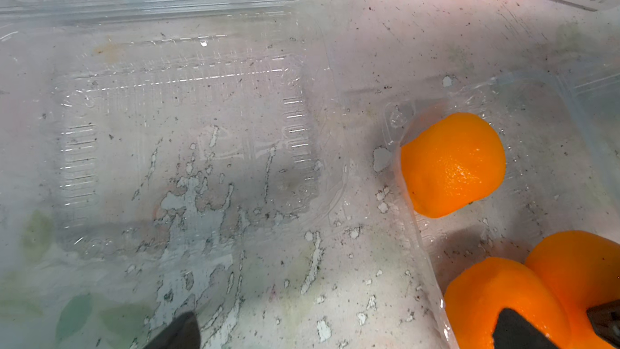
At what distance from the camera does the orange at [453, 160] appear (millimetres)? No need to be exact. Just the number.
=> 189
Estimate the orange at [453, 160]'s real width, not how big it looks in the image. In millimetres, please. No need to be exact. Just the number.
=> 67
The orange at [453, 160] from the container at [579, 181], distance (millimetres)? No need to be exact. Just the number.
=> 175
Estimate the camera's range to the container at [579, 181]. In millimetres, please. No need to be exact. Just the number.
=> 279
